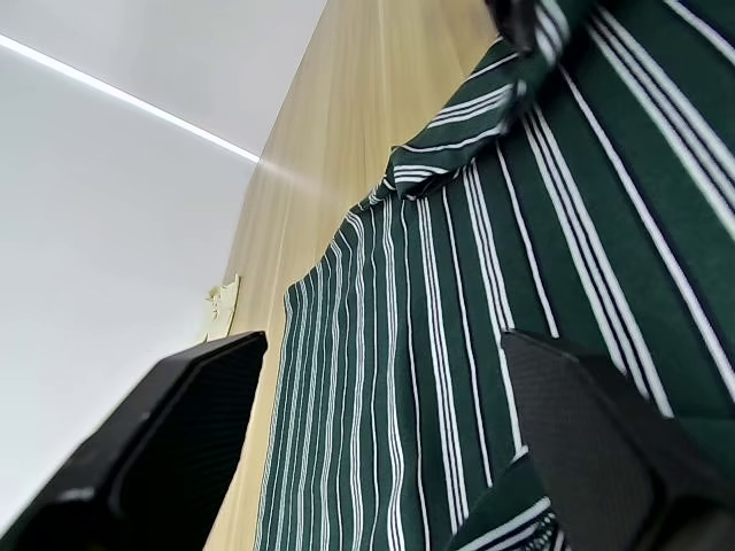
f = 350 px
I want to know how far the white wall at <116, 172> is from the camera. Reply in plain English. The camera is 76.0cm from the white wall at <116, 172>.
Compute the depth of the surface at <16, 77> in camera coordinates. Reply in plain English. Close to 69.3cm.
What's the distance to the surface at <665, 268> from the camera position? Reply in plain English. About 10.1cm from the camera.
